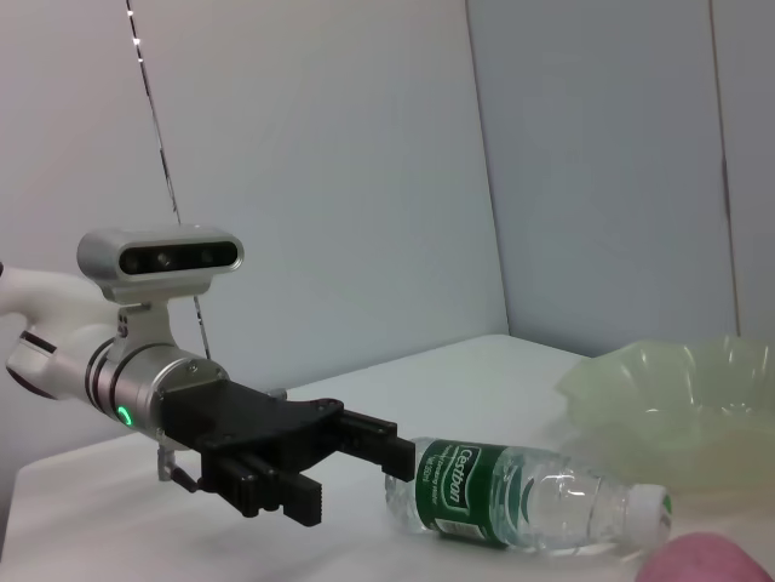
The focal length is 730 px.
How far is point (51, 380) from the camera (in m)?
0.504
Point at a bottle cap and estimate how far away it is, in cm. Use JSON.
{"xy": [649, 506], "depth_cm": 40.8}
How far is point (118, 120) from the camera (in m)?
0.809
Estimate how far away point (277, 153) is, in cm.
87.8
